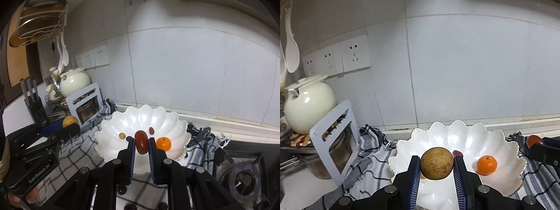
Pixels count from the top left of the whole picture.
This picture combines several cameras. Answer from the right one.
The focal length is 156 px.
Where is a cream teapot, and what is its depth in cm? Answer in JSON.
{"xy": [310, 105], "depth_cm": 26.4}
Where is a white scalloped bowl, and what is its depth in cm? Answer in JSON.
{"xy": [504, 146], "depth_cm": 34.8}
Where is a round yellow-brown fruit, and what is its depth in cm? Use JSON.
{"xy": [436, 162], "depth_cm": 10.9}
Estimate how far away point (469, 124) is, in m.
0.459
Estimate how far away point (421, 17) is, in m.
0.317
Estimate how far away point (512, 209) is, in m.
0.062
